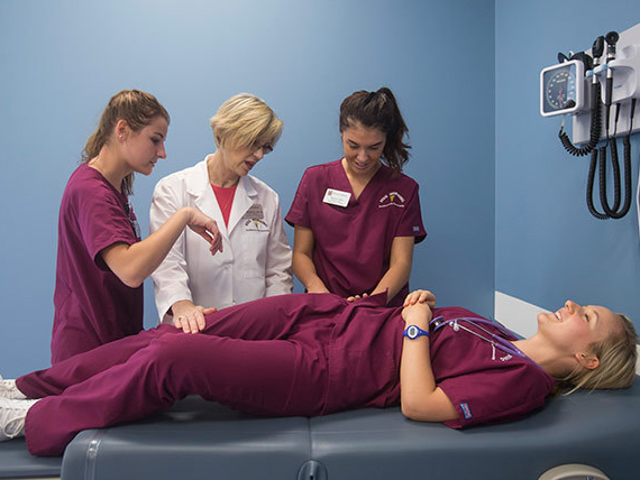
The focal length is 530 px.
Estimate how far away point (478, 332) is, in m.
1.423
